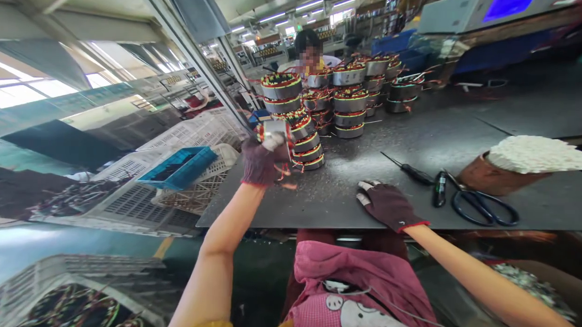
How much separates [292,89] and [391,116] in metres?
0.540

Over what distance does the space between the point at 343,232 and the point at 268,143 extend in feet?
3.520

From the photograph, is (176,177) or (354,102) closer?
(354,102)

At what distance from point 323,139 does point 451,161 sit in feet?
1.470

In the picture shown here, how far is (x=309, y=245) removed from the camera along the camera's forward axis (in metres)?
0.501

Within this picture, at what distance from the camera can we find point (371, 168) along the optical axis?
47.1 cm

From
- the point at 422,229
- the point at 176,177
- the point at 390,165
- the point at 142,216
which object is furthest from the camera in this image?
the point at 142,216

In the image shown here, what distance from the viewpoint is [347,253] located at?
1.647 feet

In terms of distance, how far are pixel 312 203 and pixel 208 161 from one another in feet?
1.954

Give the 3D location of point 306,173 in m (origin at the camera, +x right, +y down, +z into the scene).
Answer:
(0.058, 0.047, 0.522)

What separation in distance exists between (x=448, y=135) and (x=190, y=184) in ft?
3.548

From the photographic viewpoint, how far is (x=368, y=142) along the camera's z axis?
1.880ft

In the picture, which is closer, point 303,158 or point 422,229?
point 422,229

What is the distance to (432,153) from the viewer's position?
1.493 ft

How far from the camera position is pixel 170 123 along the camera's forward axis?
3711 millimetres

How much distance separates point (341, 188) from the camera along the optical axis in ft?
1.445

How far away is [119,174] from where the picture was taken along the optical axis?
46.61 inches

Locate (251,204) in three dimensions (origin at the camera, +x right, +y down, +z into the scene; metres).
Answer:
(-0.073, 0.103, 0.283)

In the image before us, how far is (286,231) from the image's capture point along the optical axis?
86.7cm

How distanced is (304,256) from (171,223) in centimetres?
104.9

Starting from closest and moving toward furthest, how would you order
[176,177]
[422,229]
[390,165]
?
[422,229]
[390,165]
[176,177]

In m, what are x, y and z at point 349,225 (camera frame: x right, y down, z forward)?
(0.141, 0.197, 0.345)

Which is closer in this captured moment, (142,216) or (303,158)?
(303,158)
